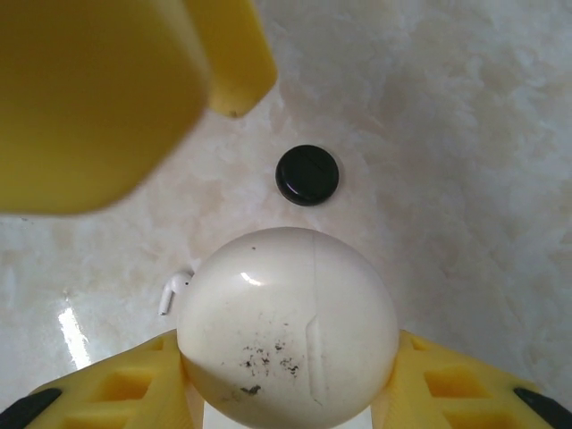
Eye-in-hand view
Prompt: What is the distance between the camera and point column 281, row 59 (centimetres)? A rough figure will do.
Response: 32 cm

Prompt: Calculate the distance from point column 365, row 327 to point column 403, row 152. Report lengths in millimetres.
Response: 261 mm

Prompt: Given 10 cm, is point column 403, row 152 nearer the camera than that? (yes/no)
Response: no

